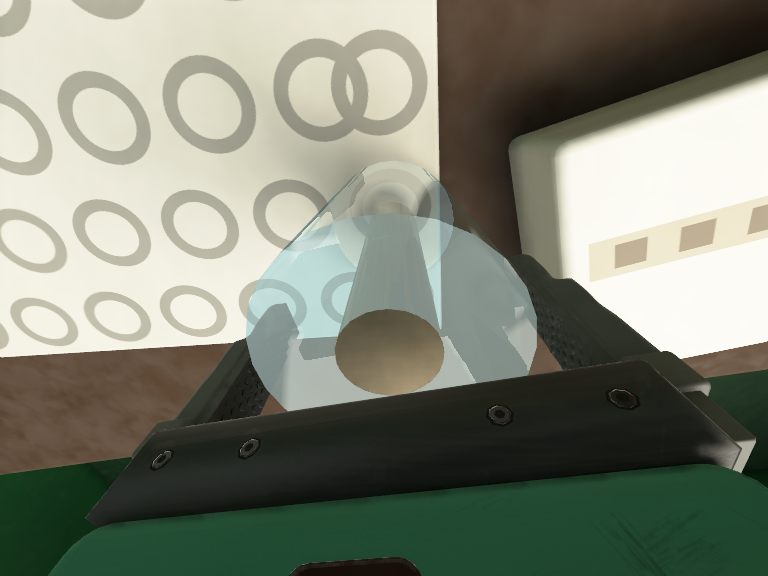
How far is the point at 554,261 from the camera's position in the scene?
202 mm

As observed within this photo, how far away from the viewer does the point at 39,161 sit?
245 millimetres

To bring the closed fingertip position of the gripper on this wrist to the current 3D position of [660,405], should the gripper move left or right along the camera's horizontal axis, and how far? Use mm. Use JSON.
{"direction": "right", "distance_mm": 40}

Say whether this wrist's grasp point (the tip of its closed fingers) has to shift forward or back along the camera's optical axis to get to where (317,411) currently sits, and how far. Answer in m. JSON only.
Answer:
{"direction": "back", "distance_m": 0.086}

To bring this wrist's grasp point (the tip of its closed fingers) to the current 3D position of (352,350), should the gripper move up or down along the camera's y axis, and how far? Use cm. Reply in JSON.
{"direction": "down", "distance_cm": 1.8}

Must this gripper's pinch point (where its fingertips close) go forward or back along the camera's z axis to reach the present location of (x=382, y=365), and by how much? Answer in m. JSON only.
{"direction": "back", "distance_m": 0.041}

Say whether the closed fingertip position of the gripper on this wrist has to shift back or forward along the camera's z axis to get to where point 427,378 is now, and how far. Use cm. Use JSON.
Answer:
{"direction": "back", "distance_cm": 3.9}

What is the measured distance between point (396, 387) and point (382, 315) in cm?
3.3

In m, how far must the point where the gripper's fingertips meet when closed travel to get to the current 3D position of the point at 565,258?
0.118

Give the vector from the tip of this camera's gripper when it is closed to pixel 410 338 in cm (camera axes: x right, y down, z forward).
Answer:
(0.4, 1.3, -4.7)

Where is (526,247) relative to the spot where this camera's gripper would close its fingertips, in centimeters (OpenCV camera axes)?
(11.4, -3.9, 9.9)

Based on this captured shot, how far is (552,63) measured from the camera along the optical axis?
0.211m

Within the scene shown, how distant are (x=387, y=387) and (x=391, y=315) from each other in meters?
0.033

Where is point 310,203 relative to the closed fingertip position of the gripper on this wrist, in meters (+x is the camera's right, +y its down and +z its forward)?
(-0.068, -0.076, 0.101)

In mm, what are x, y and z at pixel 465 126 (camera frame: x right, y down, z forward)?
(63, -124, 230)

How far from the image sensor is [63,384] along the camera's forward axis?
14.82 inches

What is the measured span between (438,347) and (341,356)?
0.116 feet

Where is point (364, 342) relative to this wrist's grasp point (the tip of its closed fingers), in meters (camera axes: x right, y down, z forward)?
(-0.013, 0.014, -0.046)

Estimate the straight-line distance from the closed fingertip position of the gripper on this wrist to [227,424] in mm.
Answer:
97

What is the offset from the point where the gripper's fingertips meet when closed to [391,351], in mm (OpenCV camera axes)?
(-3, 18, -44)
